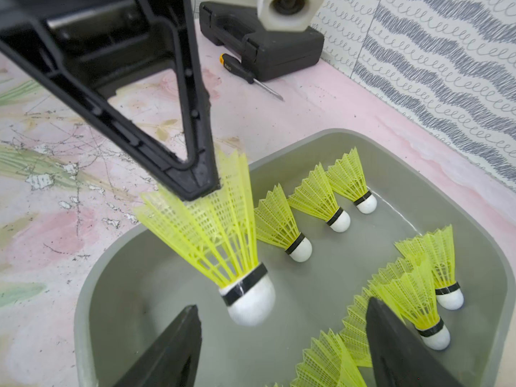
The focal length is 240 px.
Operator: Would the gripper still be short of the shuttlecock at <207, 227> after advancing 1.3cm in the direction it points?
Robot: yes
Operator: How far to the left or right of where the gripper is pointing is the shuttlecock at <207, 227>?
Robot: left 0.035m
